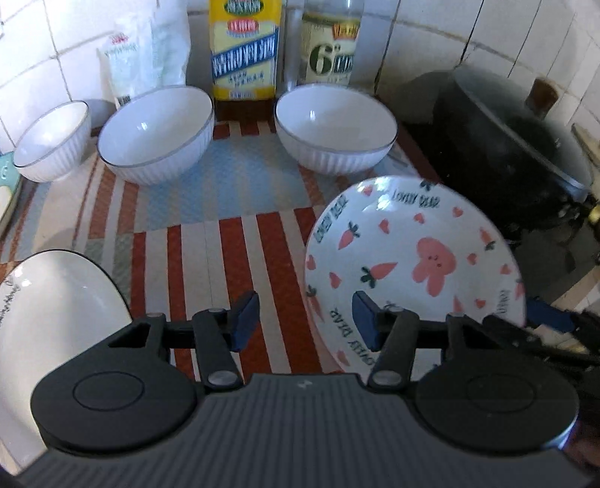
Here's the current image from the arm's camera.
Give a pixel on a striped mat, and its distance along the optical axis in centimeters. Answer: [233, 240], 23.0 cm
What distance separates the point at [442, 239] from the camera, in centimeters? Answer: 24.2 cm.
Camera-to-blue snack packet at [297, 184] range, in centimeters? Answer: Not in this picture.
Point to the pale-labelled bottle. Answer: [332, 45]
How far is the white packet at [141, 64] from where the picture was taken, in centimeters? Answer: 24.0 cm.
